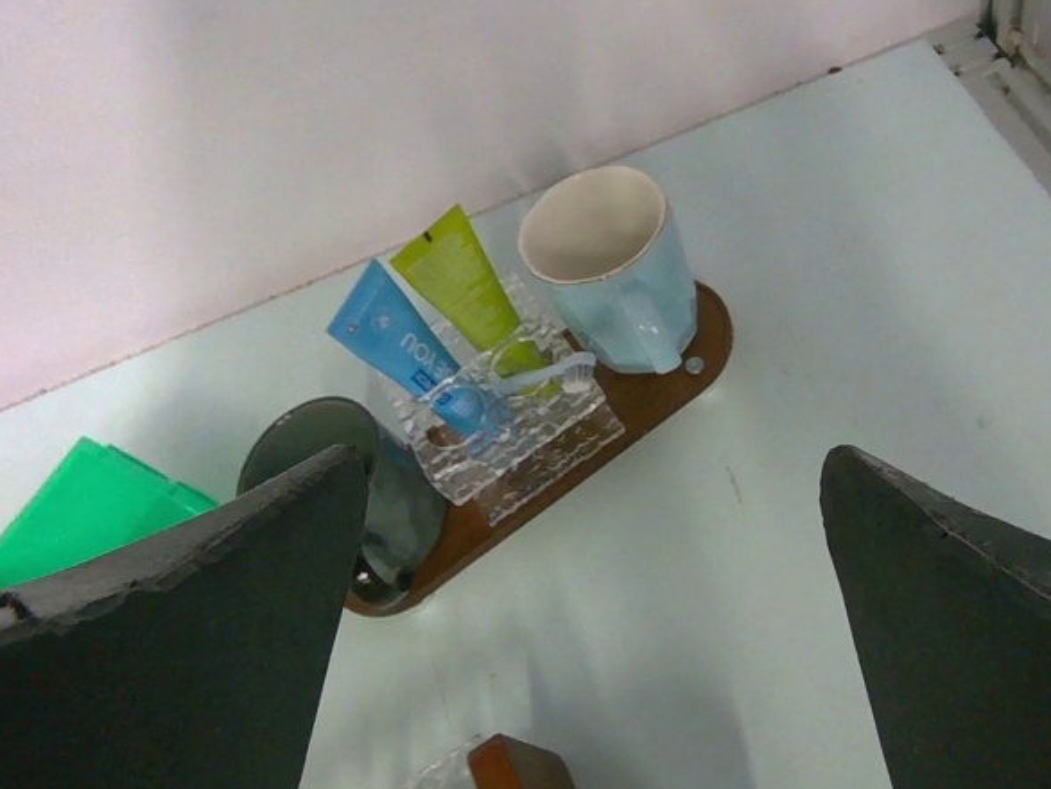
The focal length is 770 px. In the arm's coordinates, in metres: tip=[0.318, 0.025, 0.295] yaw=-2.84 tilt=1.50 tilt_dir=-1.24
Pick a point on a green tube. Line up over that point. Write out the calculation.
Green tube: pixel (442, 262)
Where the gripper would land: (815, 727)
Gap right in the picture ≈ -0.131 m
Gap up in the picture ≈ 0.201 m
Picture right, in the arm's axes = (cos(yaw), sin(yaw)) = (cos(-2.84), sin(-2.84)) = (-0.955, -0.297)
Picture up, in the arm's axes = (-sin(yaw), cos(yaw)) = (0.297, -0.955)
Move = gap right × picture right + gap up × picture up = -0.131 × (-0.955, -0.297) + 0.201 × (0.297, -0.955) = (0.185, -0.153) m
Goal = tip + move = (0.318, 0.025) + (0.185, -0.153) = (0.503, -0.128) m
Length of the move = √(0.185² + (-0.153)²) = 0.240 m
Already lined up (within 0.02 m)? 0.240 ≥ 0.02, so no
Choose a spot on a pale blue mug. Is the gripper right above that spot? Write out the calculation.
Pale blue mug: pixel (599, 241)
Where the gripper would land: (815, 727)
Gap right in the picture ≈ -0.064 m
Gap up in the picture ≈ 0.238 m
Picture right, in the arm's axes = (cos(yaw), sin(yaw)) = (cos(-2.84), sin(-2.84)) = (-0.955, -0.297)
Picture up, in the arm's axes = (-sin(yaw), cos(yaw)) = (0.297, -0.955)
Move = gap right × picture right + gap up × picture up = -0.064 × (-0.955, -0.297) + 0.238 × (0.297, -0.955) = (0.132, -0.208) m
Goal = tip + move = (0.318, 0.025) + (0.132, -0.208) = (0.450, -0.183) m
Length of the move = √(0.132² + (-0.208)²) = 0.246 m
Lined up (within 0.02 m)? 0.246 ≥ 0.02, so no
